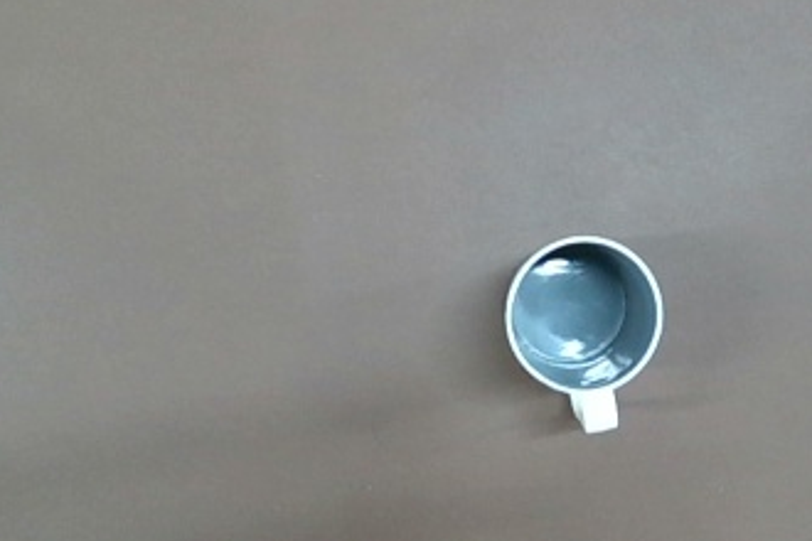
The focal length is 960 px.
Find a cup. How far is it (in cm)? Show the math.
Position in the image: (584, 308)
Opposite edges: (549, 385), (619, 244)
Size in the image = sqrt((619 - 549)^2 + (385 - 244)^2) = 157 px
Real size ≈ 9.4 cm
Depth = focal length * real size / size in the image = 960 * 9.4 / 157 = 57.5 cm
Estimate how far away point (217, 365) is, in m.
0.599
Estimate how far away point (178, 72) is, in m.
0.587
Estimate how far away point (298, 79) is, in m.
0.588
